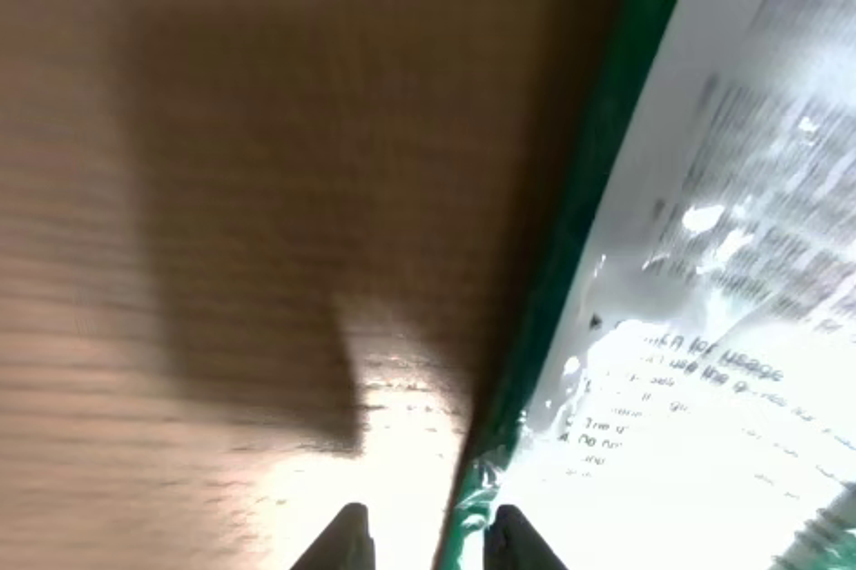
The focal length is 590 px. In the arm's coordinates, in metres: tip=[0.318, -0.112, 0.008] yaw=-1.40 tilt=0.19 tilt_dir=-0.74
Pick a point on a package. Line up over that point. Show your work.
Package: pixel (740, 436)
Going straight down, the gripper lands at: (405, 471)
Error right in the picture ≈ 0.064 m
Error up in the picture ≈ 0.007 m
Picture right, in the arm's axes = (cos(yaw), sin(yaw)) = (cos(-1.40), sin(-1.40)) = (0.170, -0.985)
Picture up, in the arm's axes = (-sin(yaw), cos(yaw)) = (0.985, 0.170)
Move = error right × picture right + error up × picture up = 0.064 × (0.170, -0.985) + 0.007 × (0.985, 0.170) = (0.018, -0.062) m
Goal = tip + move = (0.318, -0.112) + (0.018, -0.062) = (0.336, -0.174) m
Distance to move = √(0.018² + (-0.062)²) = 0.065 m
Already lined up (within 0.02 m)? 0.065 ≥ 0.02, so no
